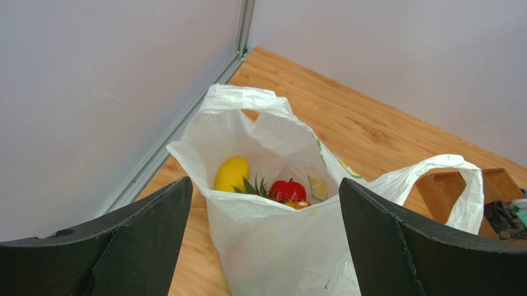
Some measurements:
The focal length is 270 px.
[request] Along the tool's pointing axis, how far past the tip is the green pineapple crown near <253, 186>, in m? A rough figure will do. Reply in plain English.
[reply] The fingertips would draw even with the green pineapple crown near <253, 186> after a forward move of 0.19m.
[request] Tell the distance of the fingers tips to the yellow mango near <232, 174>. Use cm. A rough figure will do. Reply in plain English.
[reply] Measured from the fingertips, the yellow mango near <232, 174> is 33cm away.
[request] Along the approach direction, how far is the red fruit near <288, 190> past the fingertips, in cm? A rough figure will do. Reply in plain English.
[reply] Ignoring sideways offset, the red fruit near <288, 190> is ahead of the fingertips along the gripper's pointing direction by 18cm.
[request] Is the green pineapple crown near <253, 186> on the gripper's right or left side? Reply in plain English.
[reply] With the gripper as reference, the green pineapple crown near <253, 186> sits to the left.
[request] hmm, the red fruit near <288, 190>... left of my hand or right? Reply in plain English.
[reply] In the photo, the red fruit near <288, 190> is found to the right of the gripper.
